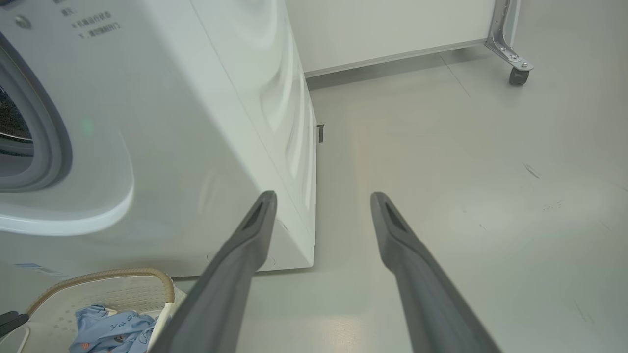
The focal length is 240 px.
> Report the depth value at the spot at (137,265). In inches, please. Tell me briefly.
It's about 15.3 inches away.
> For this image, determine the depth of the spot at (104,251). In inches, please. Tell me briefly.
13.7 inches.
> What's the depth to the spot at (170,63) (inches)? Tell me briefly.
The camera is 5.8 inches from the spot at (170,63).
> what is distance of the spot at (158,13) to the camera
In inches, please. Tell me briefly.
About 5.2 inches from the camera.
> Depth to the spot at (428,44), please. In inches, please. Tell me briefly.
It's 27.2 inches away.
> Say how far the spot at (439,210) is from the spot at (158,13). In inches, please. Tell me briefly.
Around 18.7 inches.
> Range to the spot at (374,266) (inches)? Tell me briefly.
It's about 15.8 inches away.
